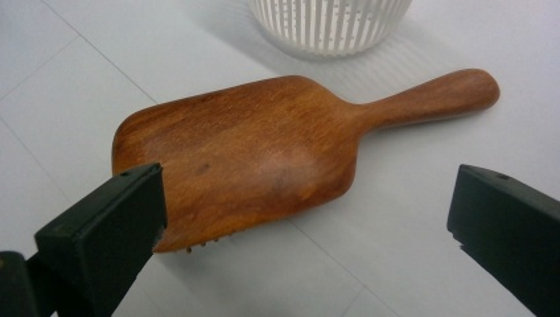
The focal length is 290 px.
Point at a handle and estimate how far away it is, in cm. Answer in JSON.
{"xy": [460, 94], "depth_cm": 17.7}
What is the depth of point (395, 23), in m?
0.199
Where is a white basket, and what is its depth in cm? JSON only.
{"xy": [325, 28], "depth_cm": 18.5}
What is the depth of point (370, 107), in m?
0.172
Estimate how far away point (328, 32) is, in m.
0.188
